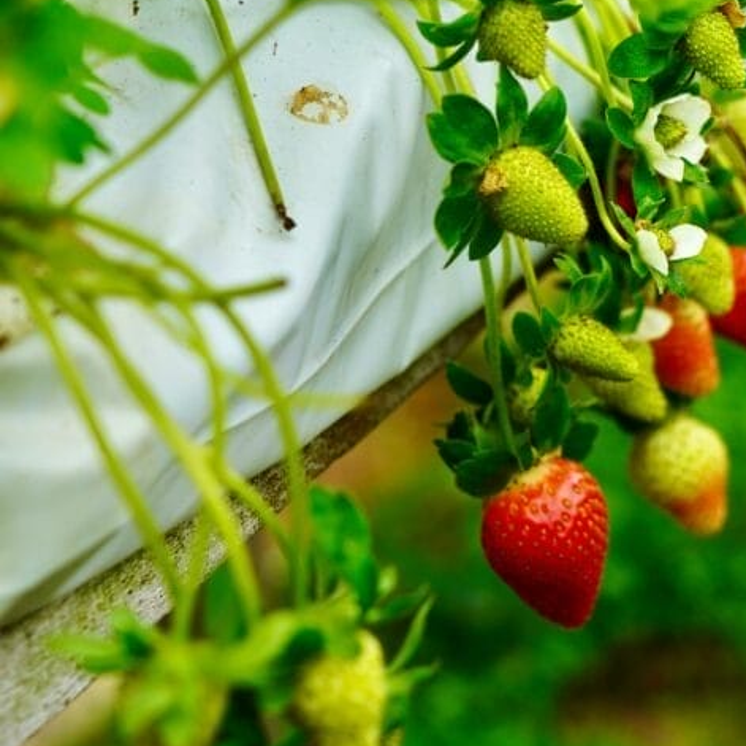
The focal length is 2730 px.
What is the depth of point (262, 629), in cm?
48.5
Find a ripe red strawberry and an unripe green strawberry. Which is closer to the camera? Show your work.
Ripe red strawberry: at (550, 539), depth ≈ 61.8 cm
Unripe green strawberry: at (344, 710), depth ≈ 49.7 cm
Compare the depths: 49.7 < 61.8
Closer: unripe green strawberry
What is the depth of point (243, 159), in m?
0.595
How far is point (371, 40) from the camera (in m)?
0.635
